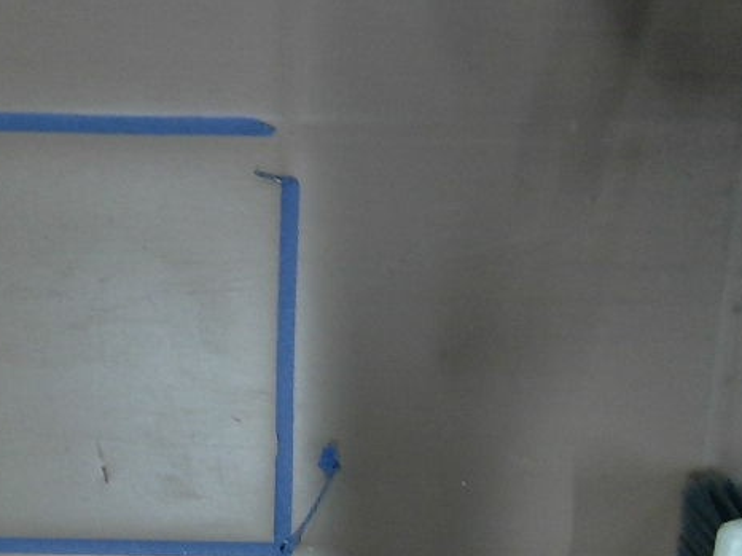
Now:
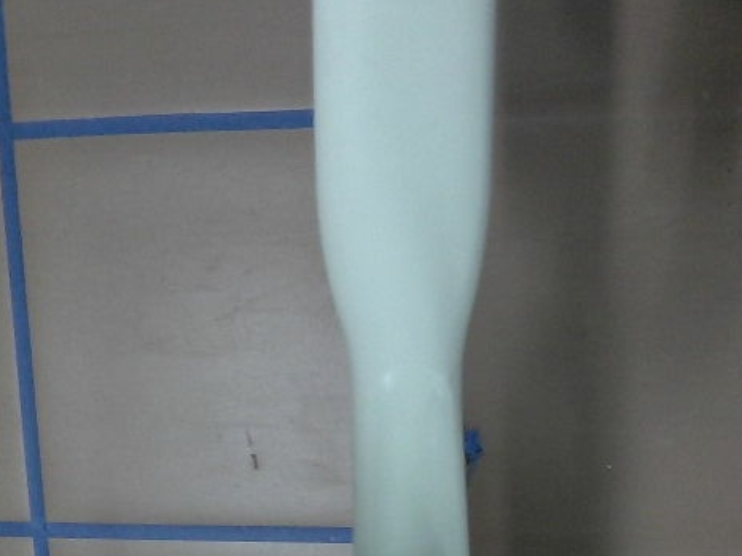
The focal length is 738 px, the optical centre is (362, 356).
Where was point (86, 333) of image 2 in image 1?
out of view
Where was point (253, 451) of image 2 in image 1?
[104, 463]
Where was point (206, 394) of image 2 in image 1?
[55, 403]
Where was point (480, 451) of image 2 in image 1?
[337, 466]
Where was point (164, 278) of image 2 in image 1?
[11, 279]
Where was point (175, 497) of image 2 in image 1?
[20, 510]
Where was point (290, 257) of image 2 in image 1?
[148, 264]
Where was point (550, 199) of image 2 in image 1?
[416, 220]
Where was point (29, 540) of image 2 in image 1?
out of view
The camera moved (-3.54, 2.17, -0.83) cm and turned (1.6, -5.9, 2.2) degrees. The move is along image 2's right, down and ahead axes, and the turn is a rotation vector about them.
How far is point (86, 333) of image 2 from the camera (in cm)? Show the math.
Match in image 1: out of view, so can't triangulate
Depth ≈ 43.9 cm
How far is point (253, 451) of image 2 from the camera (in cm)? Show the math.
Match in image 1: (104, 463)
Lens distortion: small
Corrected for the turn = (104, 463) rotated by (-1.6, 5.9, -2.2) degrees = (190, 489)
Parallax in x = 190 - 253 = -63 px
Pixels from centre = 190 - 362 = -172 px
Depth = (focal length · move right - pixels from centre · move ahead) / parallax = (738 · (-3.54) - (-172) · (-0.83)) / (-63) = (-2612.52 - 142.76) / (-63) = -2755.28 / (-63) = 43.7 cm
